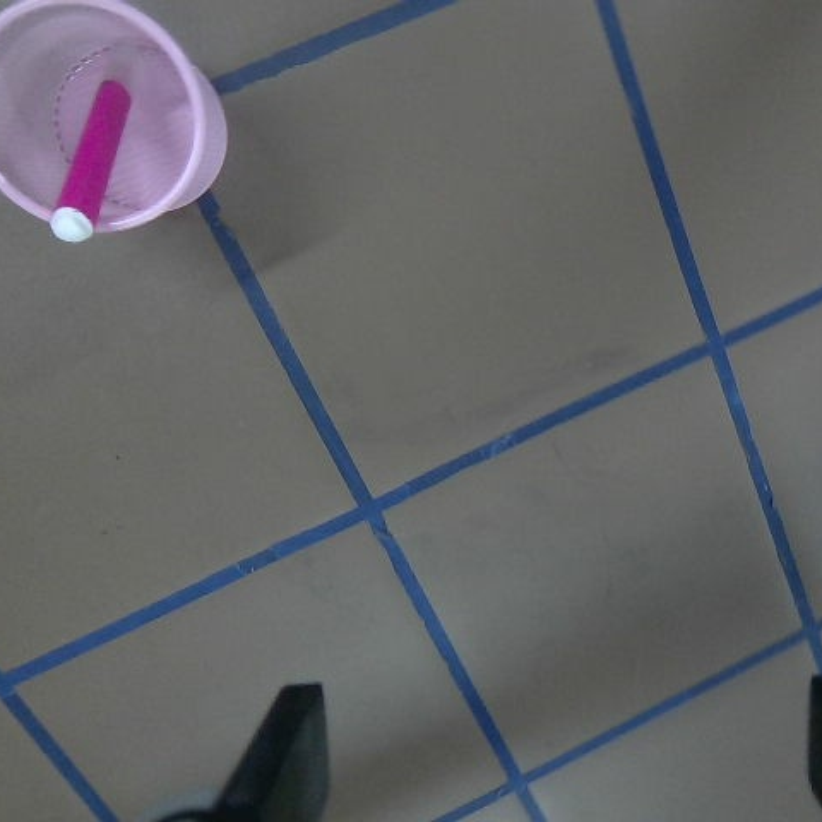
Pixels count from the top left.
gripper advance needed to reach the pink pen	16.5 centimeters
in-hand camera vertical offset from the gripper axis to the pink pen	12.1 centimeters up
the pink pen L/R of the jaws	left
